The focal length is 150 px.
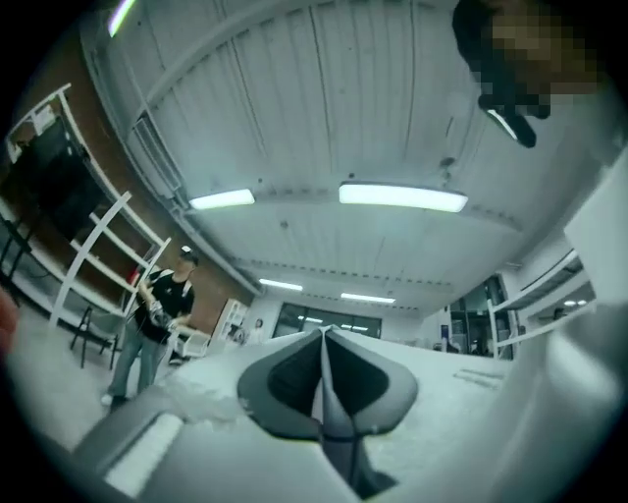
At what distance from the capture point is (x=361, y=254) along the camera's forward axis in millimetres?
2503

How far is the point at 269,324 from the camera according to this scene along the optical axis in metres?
4.52

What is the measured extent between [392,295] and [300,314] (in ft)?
9.89

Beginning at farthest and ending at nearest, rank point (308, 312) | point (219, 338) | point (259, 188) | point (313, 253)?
point (308, 312)
point (219, 338)
point (313, 253)
point (259, 188)

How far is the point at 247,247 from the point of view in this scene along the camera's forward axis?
3185 mm

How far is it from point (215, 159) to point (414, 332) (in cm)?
607.2

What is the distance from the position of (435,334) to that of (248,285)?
6.07 meters

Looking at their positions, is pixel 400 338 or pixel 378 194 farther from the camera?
pixel 400 338

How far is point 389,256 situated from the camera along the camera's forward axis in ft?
7.77

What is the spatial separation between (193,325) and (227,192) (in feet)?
10.97

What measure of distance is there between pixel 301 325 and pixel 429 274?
3961 millimetres

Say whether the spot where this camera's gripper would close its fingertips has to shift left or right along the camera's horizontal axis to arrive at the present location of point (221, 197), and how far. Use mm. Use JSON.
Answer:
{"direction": "left", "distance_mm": 1208}

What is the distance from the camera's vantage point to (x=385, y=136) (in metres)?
1.03

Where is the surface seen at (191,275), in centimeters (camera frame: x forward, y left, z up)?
(277.1, 292.1, -41.9)

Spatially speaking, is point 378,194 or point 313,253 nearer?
point 378,194

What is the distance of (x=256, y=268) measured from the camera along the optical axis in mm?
3649

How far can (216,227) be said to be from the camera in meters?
2.81

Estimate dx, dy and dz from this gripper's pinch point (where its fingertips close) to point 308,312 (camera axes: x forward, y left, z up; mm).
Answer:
(4764, 376, -1848)

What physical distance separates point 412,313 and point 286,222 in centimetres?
463.2

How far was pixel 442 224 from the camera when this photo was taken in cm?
157.4

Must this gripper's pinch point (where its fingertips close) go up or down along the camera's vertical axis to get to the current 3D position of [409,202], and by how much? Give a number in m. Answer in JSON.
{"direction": "up", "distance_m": 0.530}

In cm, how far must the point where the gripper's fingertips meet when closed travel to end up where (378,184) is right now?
128.3

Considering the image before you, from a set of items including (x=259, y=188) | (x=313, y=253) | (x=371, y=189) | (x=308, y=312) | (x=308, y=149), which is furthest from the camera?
(x=308, y=312)

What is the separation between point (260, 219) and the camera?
2.34 m

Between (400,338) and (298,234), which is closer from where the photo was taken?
(298,234)

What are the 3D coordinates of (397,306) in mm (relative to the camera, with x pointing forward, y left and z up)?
(4151, -2420, -1505)

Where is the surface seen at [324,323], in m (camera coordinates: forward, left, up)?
(4.598, -0.160, -2.169)
